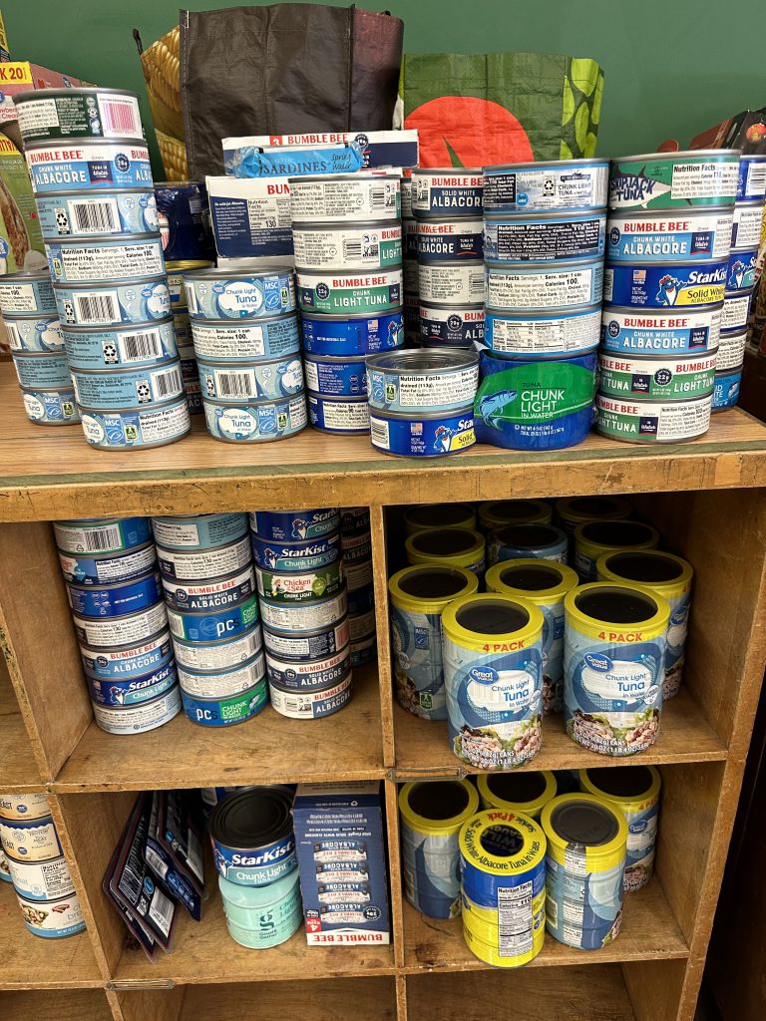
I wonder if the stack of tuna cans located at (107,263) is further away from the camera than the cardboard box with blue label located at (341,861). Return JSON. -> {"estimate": false}
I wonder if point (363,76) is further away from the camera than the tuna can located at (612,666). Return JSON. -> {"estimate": true}
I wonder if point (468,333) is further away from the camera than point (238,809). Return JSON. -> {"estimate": false}
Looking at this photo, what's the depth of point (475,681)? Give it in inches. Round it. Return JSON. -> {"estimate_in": 31}
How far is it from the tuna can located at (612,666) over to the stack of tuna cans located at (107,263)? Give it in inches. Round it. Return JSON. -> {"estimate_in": 20}
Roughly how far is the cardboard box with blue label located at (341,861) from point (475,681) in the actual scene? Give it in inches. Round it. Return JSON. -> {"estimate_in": 10}
